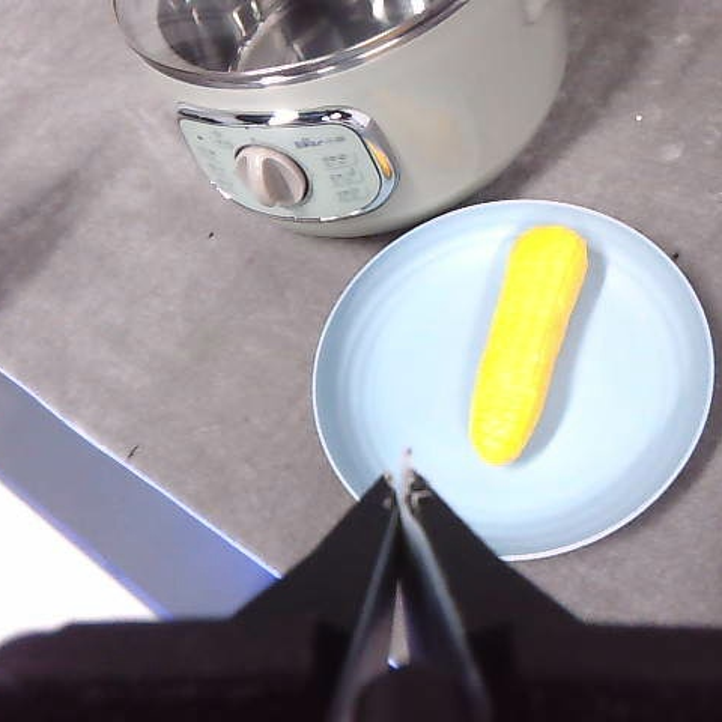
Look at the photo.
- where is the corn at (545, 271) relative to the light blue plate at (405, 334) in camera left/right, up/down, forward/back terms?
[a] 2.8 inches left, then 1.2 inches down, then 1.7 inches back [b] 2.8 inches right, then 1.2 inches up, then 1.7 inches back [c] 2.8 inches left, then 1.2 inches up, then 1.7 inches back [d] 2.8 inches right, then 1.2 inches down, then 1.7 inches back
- [b] 2.8 inches right, then 1.2 inches up, then 1.7 inches back
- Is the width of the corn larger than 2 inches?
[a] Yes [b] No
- [b] No
